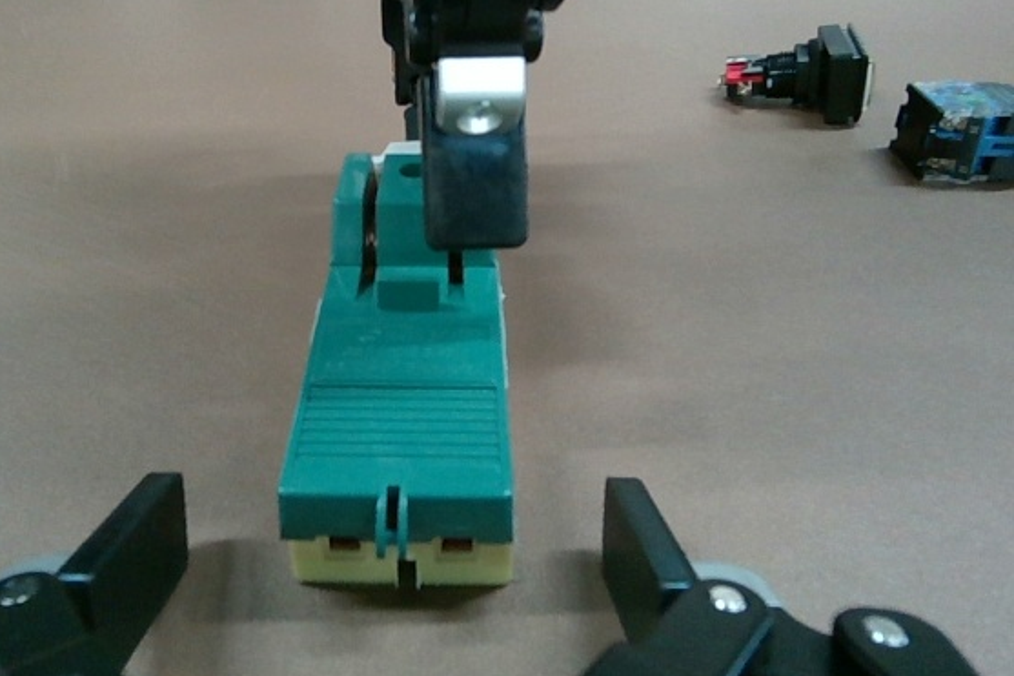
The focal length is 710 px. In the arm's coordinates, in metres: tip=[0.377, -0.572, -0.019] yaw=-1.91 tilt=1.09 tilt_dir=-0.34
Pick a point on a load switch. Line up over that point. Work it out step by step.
Load switch: at (399, 418)
Spot straight below the gripper: (392, 519)
Error right in the picture ≈ 0.004 m
Error up in the picture ≈ -0.005 m (measured in the arm's xy plane; from this camera angle, the point appears above the landing spot)
Picture right, in the arm's axes = (cos(yaw), sin(yaw)) = (cos(-1.91), sin(-1.91)) = (-0.333, -0.943)
Picture up, in the arm's axes = (-sin(yaw), cos(yaw)) = (0.943, -0.333)
Move = error right · picture right + error up · picture up = 0.004 · (-0.333, -0.943) + (-0.005) · (0.943, -0.333) = (-0.006, -0.002) m
New position = tip + move = (0.377, -0.572) + (-0.006, -0.002) = (0.371, -0.574) m
Distance to move = √((-0.006)² + (-0.002)²) = 0.006 m
Lined up before the move (within 0.02 m)? 0.006 < 0.02, so yes
